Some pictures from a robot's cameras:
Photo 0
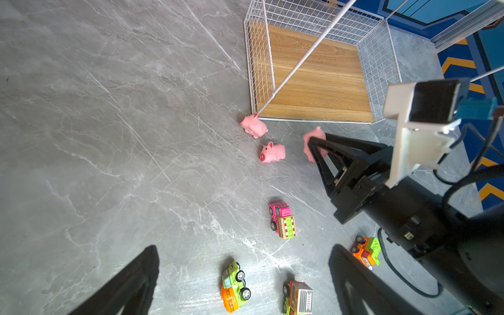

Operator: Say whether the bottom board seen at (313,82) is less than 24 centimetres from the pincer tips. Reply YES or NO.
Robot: NO.
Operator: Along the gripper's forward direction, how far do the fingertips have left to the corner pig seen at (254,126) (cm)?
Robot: 21.8 centimetres.
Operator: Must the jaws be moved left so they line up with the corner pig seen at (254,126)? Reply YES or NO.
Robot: NO.
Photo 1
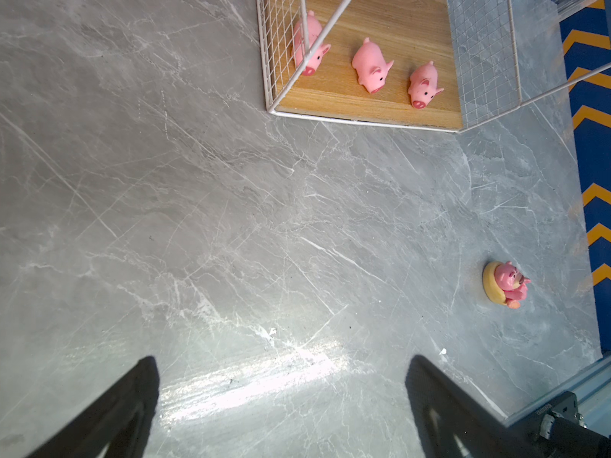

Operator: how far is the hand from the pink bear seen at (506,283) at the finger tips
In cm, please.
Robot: 41.1 centimetres.
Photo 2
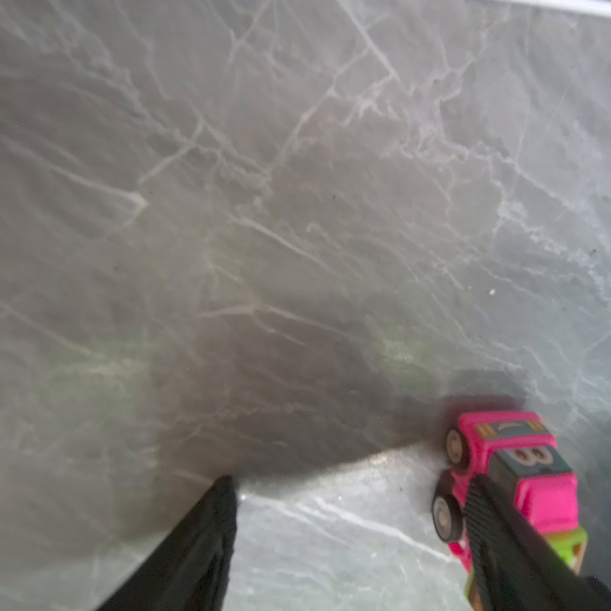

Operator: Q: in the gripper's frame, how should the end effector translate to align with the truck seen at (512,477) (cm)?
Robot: Right by 4.3 centimetres, up by 0.7 centimetres.
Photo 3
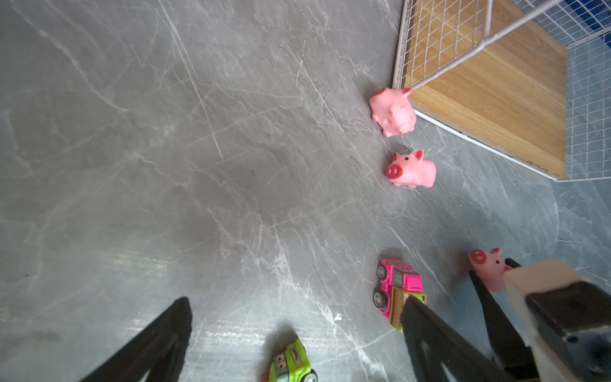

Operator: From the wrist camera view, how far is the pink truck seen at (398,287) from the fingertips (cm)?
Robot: 12.4 centimetres.
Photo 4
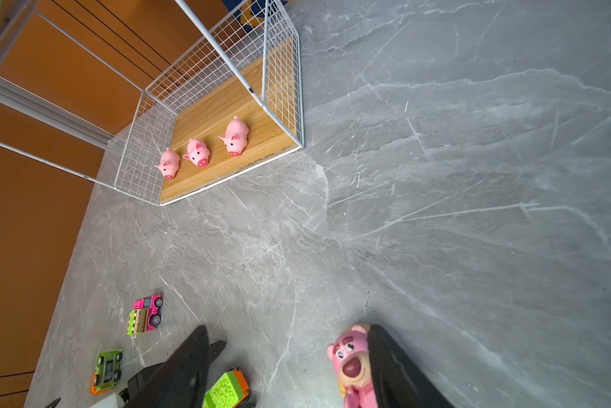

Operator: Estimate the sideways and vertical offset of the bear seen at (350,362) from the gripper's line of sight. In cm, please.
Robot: Right by 4.4 centimetres, down by 7.5 centimetres.
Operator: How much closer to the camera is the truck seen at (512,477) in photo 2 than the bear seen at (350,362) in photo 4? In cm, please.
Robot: 6.8 centimetres.
